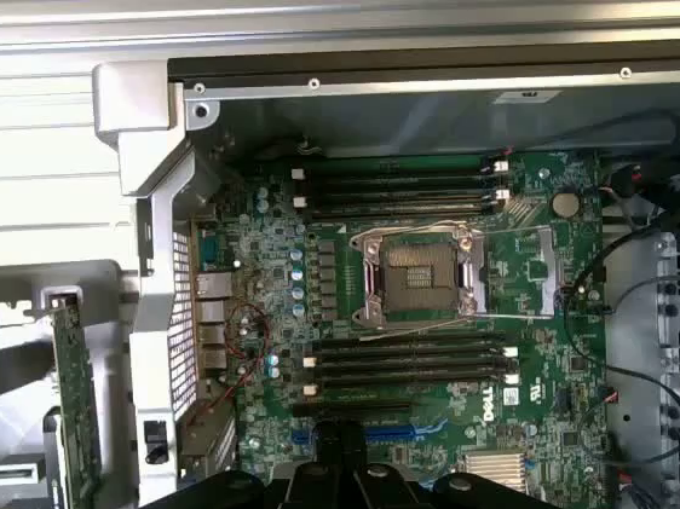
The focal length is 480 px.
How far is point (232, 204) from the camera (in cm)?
35.7
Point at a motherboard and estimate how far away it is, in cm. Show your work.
Position in the image: (384, 293)
Endpoints: (396, 158), (402, 465)
Apparent size = sqrt((402 - 396)**2 + (465 - 158)**2) = 307 px
True size ~ 23.3 cm
Distance from the camera = focal length * true size / apparent size = 480 * 23.3 / 307 = 36.4 cm
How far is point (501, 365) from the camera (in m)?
0.353
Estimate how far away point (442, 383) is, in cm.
36.1
